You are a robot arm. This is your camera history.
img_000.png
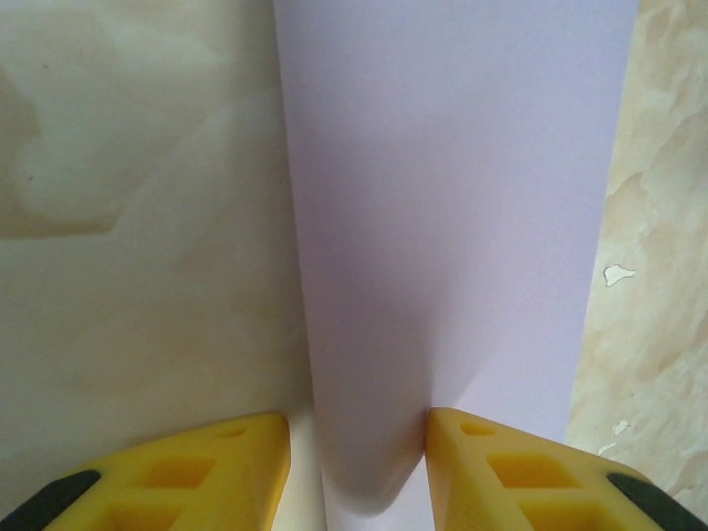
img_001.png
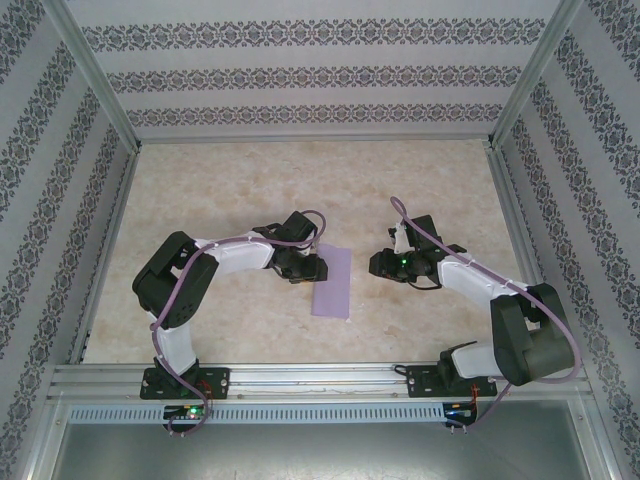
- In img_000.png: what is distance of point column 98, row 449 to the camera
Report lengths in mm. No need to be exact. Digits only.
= 75
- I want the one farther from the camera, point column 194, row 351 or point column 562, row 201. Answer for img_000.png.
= point column 562, row 201
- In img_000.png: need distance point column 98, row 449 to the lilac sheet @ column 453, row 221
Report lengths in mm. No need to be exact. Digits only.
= 78
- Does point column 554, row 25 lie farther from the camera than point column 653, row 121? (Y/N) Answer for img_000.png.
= N
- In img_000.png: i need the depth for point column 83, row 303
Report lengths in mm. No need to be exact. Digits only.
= 67
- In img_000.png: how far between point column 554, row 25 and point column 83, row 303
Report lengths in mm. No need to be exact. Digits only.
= 103
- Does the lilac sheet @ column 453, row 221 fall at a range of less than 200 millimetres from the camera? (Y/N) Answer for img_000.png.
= Y
